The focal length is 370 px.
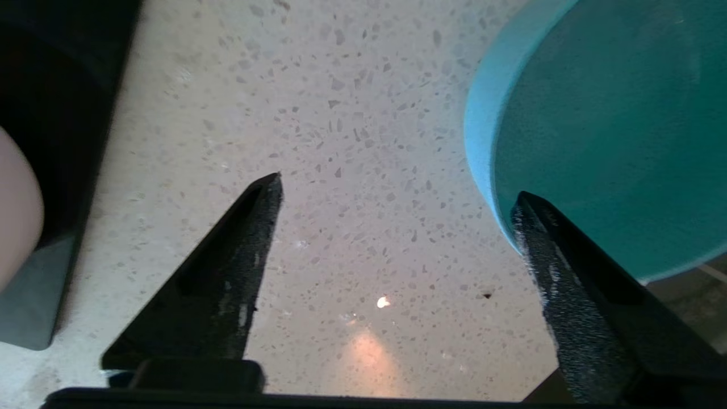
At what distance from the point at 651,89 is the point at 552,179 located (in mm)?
56

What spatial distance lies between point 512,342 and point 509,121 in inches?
5.74

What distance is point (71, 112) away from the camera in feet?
0.512

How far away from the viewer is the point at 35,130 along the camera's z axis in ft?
0.520

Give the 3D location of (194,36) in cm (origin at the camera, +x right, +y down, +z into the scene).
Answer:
(-6.8, -7.0, 14.7)

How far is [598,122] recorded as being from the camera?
0.169m

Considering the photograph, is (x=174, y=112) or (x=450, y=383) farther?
(x=450, y=383)

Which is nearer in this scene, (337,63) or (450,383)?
(337,63)

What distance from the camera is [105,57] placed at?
149 mm

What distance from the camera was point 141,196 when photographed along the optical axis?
17.5 cm

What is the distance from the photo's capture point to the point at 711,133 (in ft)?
0.516

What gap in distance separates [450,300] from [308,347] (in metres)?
0.090

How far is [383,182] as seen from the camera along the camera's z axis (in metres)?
0.180

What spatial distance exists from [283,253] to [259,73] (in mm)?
89

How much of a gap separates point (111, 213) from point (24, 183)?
0.034 meters

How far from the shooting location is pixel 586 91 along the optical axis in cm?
16.3

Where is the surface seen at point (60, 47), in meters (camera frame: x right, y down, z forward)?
(-0.121, -0.065, 0.146)

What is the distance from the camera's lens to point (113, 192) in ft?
0.570

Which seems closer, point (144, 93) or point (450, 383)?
point (144, 93)

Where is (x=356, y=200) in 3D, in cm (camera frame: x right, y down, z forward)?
(-0.4, -0.5, 18.4)

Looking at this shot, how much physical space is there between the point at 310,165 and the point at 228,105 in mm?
44
